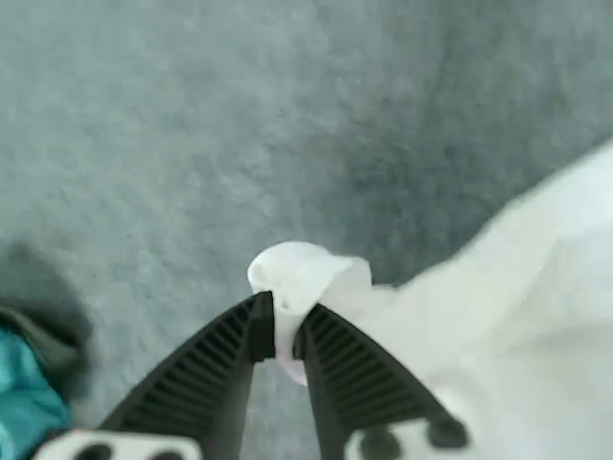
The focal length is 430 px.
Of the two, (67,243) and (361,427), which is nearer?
(361,427)

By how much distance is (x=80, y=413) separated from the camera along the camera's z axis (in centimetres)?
18.9

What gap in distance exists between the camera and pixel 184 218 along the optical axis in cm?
17.1

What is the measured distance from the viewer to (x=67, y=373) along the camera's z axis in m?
0.185

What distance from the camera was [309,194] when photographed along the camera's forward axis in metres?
0.165

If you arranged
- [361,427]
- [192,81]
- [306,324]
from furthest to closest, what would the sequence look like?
[192,81] → [306,324] → [361,427]

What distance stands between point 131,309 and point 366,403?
122mm

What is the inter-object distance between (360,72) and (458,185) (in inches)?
2.13

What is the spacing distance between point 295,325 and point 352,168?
0.217 ft

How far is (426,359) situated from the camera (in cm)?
14.6

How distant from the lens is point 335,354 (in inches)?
4.05

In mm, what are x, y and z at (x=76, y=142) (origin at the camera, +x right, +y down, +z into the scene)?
(-87, -33, 173)

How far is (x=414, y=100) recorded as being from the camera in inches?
6.16

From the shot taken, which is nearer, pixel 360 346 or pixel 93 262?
pixel 360 346

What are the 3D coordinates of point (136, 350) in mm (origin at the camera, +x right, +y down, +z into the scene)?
(-67, 51, 181)

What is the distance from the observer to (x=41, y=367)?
181mm

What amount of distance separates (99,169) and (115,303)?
54mm
